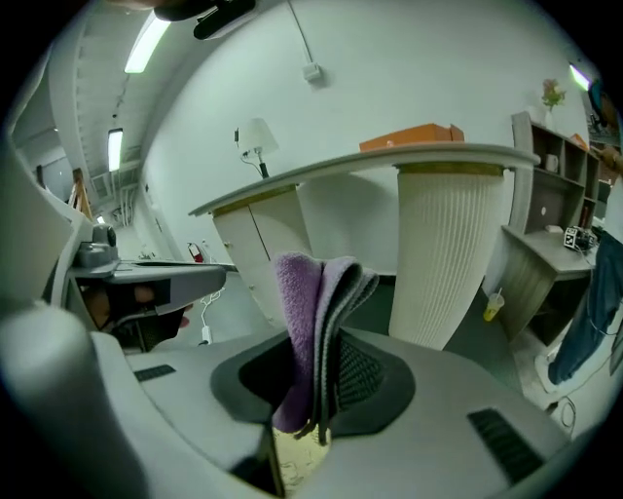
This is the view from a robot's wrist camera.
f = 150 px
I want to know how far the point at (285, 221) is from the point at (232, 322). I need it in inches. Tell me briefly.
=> That's roughly 34.6 inches.
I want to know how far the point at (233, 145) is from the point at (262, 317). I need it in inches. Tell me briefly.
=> That's roughly 49.0 inches.
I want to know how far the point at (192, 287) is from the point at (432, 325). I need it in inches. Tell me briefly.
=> That's roughly 22.7 inches.
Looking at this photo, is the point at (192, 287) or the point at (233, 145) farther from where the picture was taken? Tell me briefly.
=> The point at (233, 145) is further away.
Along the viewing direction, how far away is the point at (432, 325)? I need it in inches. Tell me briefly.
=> Close to 14.1 inches.
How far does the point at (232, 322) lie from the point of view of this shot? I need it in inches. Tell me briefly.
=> I'd estimate 36.9 inches.
